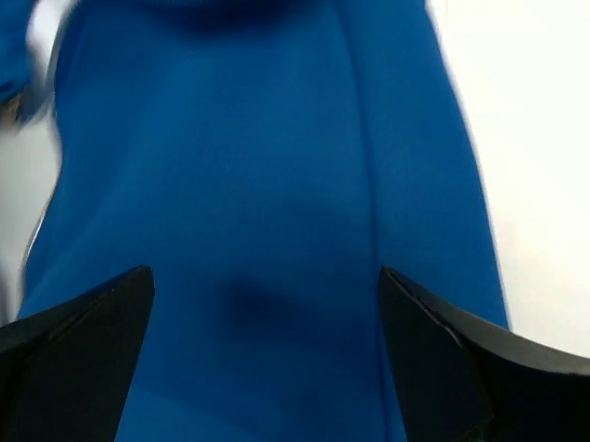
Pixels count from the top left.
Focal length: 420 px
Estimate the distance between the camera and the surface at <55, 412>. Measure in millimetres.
It's about 83 mm away.
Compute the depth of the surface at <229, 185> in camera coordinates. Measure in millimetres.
The camera is 230 mm from the surface at <229, 185>.
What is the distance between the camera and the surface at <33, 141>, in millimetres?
Around 252 mm.
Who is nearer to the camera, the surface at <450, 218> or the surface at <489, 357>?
The surface at <489, 357> is closer.
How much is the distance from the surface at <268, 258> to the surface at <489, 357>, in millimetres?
Roughly 164 mm in a straight line.
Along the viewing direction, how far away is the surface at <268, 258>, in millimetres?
Its depth is about 230 mm.
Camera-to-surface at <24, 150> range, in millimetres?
About 252 mm.
